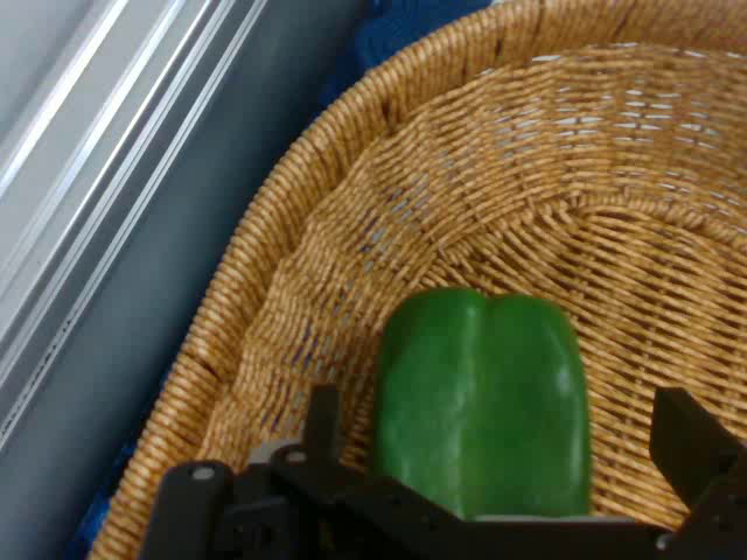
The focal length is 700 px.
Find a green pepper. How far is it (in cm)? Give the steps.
Location: (484, 403)
Opposite edges: (374, 404), (588, 404)
Size in the image = 588 - 374 = 214 px
True size: about 6.1 cm
Distance = focal length * true size / size in the image = 700 * 6.1 / 214 = 20.0 cm
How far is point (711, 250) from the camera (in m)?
0.272
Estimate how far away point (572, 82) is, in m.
0.258
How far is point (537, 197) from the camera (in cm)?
28.0
